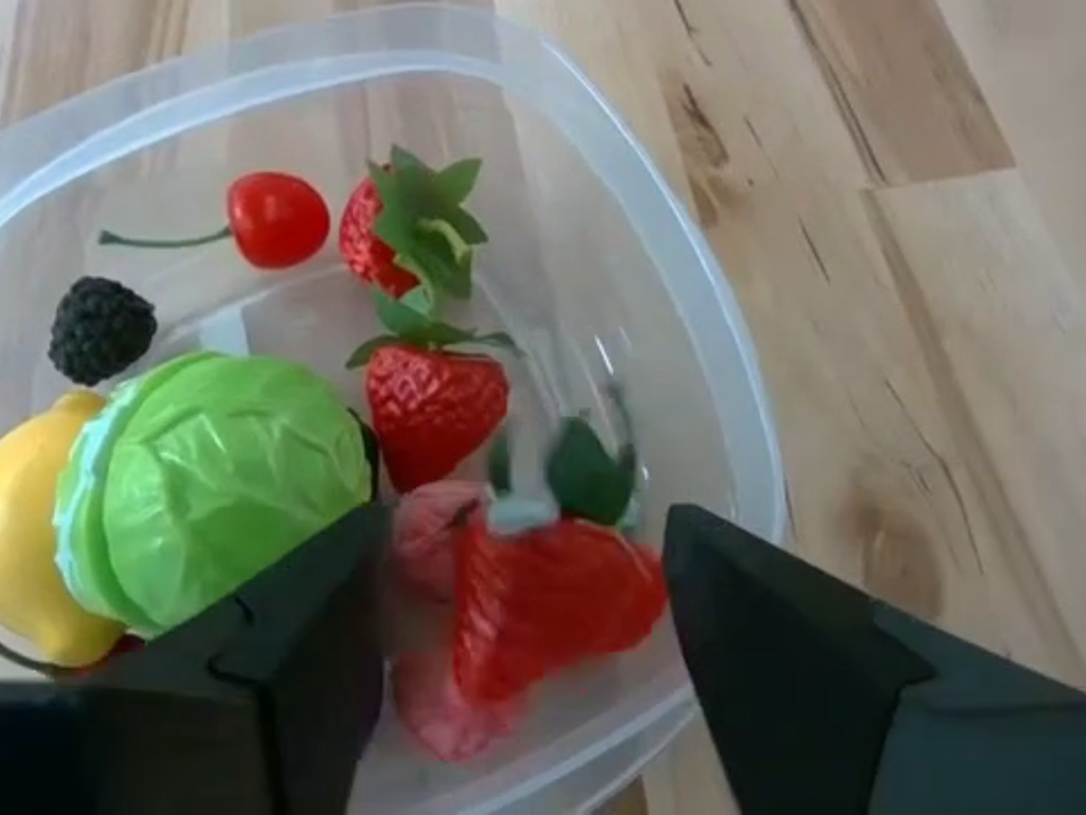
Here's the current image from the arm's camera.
Query: Suppose the blurred red strawberry at (553, 601) and the blackberry swapped spots. In the image, which side of the blurred red strawberry at (553, 601) would the blackberry then be on: right or left?
Result: right
Query: Suppose the blackberry and the green cabbage were aligned directly in front of the lens, one behind the other. Which would hide the other, the blackberry or the green cabbage?
Result: the green cabbage
Query: Suppose the image is cut down the middle and the two halves trade places. Would the green cabbage then sit in the right-hand half?
Result: yes
Query: In pixel coordinates with the origin at the top-left and y increasing downward, which has the larger y value: the blackberry or the green cabbage?
Result: the green cabbage
Query: Compared with the cherry at (279, 216), does the blurred red strawberry at (553, 601) need the focus ring turned more toward minimum focus?
Result: yes
Query: Moving the yellow lemon which way, right or left, would make it more off-centre in the picture?
Result: left
